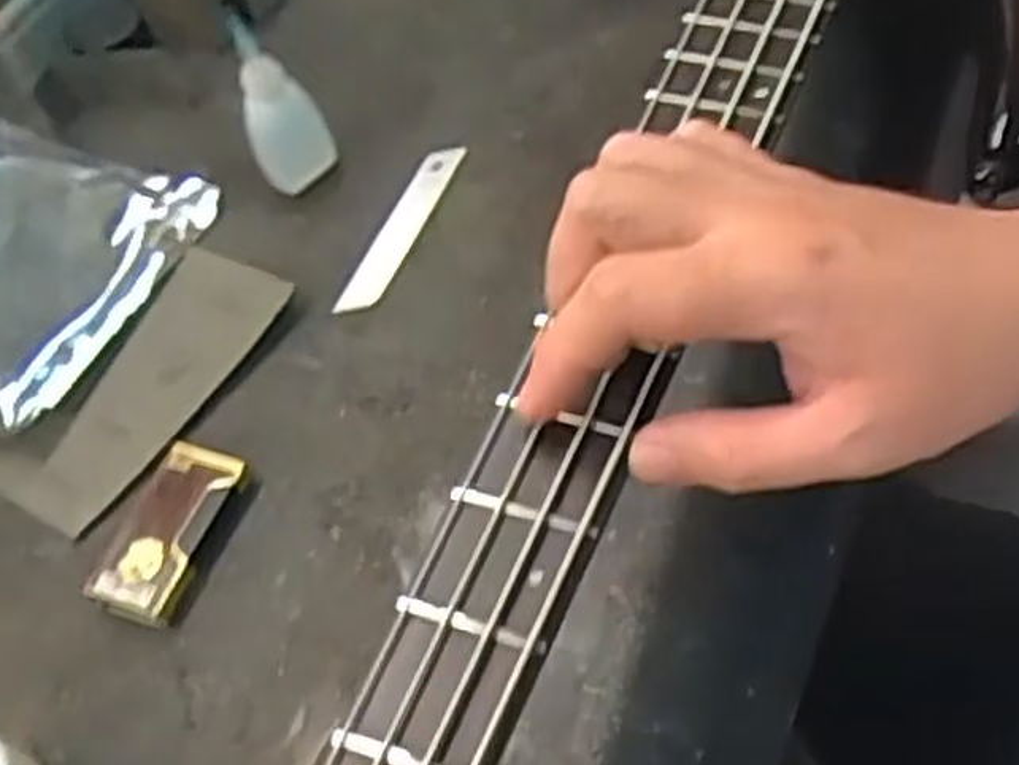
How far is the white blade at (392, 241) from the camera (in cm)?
52.4
